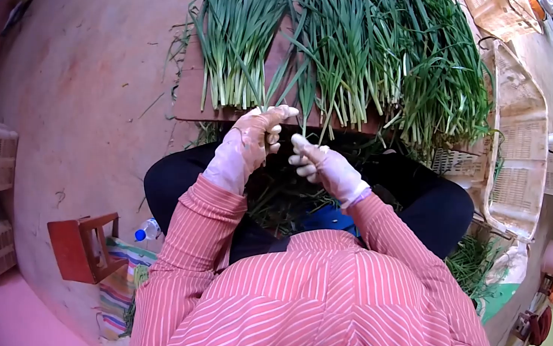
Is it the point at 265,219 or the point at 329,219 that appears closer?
the point at 329,219

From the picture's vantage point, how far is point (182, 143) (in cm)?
81.6

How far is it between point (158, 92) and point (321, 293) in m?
0.90

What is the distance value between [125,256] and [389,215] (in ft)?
3.36

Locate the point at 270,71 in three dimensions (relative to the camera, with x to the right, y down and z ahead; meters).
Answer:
(-0.014, -0.204, 0.430)

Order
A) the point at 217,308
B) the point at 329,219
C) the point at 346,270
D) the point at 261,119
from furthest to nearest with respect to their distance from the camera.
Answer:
1. the point at 329,219
2. the point at 261,119
3. the point at 346,270
4. the point at 217,308

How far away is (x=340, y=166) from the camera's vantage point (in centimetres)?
37.6

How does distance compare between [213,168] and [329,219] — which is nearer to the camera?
[213,168]

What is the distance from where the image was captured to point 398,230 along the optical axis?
316mm

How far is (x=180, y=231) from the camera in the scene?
293 mm

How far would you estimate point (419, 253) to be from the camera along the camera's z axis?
28.7cm

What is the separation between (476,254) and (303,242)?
106.3 centimetres

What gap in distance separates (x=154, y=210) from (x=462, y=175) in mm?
836

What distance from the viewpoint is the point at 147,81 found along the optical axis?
0.79 meters

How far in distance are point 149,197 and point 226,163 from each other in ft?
0.53

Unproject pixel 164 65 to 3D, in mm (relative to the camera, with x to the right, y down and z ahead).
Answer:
(-466, -442, 792)

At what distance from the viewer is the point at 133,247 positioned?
32.77 inches

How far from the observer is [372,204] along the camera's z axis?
0.34 metres

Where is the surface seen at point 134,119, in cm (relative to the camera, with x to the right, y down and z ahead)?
(-58.5, -22.5, 79.7)

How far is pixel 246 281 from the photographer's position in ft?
0.69

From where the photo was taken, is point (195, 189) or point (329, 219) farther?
point (329, 219)

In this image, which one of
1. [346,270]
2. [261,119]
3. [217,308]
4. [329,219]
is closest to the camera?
[217,308]

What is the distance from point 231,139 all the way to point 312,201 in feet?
1.32
